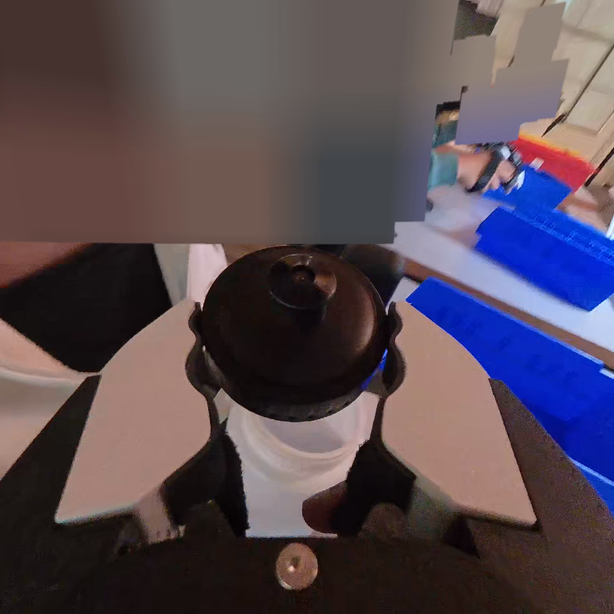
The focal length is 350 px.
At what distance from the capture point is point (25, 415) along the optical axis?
198mm

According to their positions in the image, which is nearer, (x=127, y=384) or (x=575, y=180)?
(x=127, y=384)

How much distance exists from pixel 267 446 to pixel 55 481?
10.5 cm

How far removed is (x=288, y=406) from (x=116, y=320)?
21.3 cm

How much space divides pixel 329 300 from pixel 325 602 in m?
0.079

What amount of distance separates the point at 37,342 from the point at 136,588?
0.232 meters

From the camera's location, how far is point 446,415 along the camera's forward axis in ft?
0.260

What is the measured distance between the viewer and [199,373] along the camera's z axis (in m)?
0.101

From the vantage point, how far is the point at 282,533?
0.598 feet

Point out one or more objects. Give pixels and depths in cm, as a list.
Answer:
- bottle [289,458]: 15.1 cm

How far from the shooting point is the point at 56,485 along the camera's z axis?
6.1 cm

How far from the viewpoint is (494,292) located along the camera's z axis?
2.290 ft

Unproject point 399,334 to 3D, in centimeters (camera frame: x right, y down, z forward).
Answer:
(2.7, 0.9, 10.6)

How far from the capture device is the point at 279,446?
154 mm

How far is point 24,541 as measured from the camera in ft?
0.172

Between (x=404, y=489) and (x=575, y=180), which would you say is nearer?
(x=404, y=489)

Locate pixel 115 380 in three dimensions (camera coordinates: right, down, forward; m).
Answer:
(-0.047, 0.019, 0.084)
